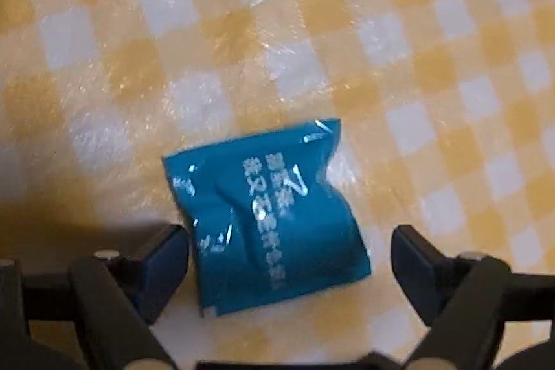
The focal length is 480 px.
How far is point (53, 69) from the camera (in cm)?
15.7
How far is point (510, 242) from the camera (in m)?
0.208
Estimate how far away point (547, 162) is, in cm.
21.9
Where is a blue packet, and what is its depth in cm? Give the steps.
Position in the image: (274, 233)
Endpoints: (250, 136), (288, 298)
Span in the image = sqrt((288 - 250)^2 + (298 - 136)^2) = 166 px
Real span: about 6.2 cm
Depth = focal length * real span / span in the image = 480 * 6.2 / 166 = 17.9 cm
